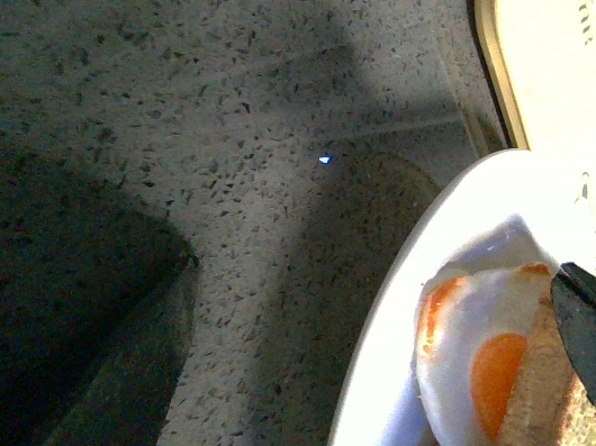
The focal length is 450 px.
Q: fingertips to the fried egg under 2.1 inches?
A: No.
